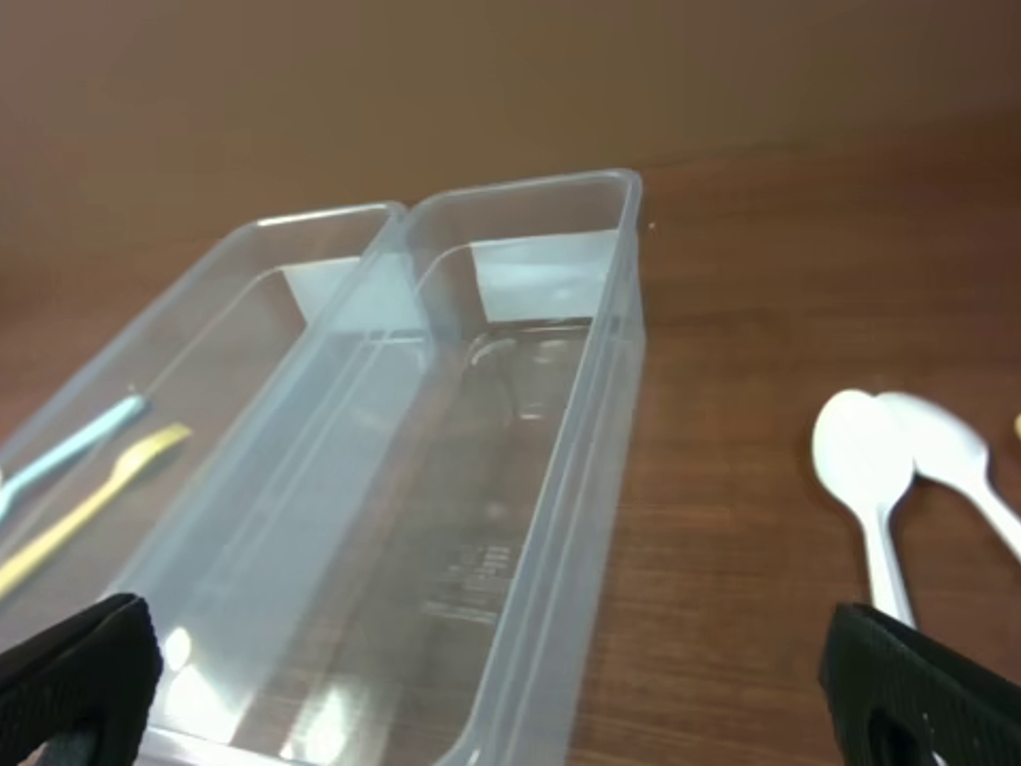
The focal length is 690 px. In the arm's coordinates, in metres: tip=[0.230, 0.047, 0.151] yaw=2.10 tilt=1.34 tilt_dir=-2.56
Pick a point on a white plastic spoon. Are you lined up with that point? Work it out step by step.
White plastic spoon: pixel (947, 445)
Where the gripper would land if lowered straight down: below the picture
Gap right in the picture ≈ 0.160 m
Gap up in the picture ≈ 0.157 m
Picture right, in the arm's axes = (cos(yaw), sin(yaw)) = (cos(2.10), sin(2.10)) = (-0.505, 0.863)
Picture up, in the arm's axes = (-sin(yaw), cos(yaw)) = (-0.863, -0.505)
Move = gap right × picture right + gap up × picture up = 0.160 × (-0.505, 0.863) + 0.157 × (-0.863, -0.505) = (-0.216, 0.059) m
Goal = tip + move = (0.230, 0.047) + (-0.216, 0.059) = (0.014, 0.106) m
Distance to move = √((-0.216)² + 0.059²) = 0.224 m
Lined up (within 0.02 m)? 0.224 ≥ 0.02, so no
